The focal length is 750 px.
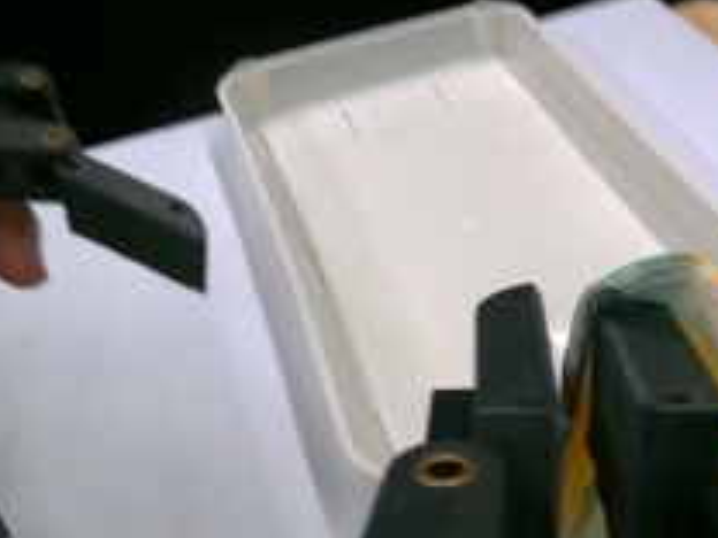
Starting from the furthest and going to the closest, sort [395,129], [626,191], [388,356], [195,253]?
[395,129] > [626,191] > [388,356] > [195,253]

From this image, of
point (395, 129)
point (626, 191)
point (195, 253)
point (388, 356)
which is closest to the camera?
point (195, 253)

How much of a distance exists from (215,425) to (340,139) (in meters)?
0.208

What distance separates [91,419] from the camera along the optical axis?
374mm

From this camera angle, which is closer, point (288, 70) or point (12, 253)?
point (12, 253)

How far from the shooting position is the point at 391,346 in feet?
1.203

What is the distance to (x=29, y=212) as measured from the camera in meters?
0.225

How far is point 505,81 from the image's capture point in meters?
0.504

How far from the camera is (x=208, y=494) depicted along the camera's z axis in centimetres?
33.3

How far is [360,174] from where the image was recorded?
0.462 meters

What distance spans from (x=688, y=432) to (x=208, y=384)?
32.4 centimetres

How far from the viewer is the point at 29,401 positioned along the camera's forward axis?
0.388 meters

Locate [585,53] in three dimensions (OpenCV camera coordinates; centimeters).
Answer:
(16.0, -15.3, 51.4)

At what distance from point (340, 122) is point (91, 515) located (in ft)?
0.902

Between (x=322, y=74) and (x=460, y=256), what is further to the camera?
(x=322, y=74)

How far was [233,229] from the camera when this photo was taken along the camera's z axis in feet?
1.471

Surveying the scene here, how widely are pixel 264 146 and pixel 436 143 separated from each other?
4.17 inches

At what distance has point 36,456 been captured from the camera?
364mm

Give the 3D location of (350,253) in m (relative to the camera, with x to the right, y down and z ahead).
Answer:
(-0.003, -0.008, 0.416)

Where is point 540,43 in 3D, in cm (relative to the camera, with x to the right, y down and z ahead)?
(11.7, -14.6, 47.5)

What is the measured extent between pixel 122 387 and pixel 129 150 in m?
0.191

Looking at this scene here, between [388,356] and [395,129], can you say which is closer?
[388,356]

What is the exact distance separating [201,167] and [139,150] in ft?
0.165
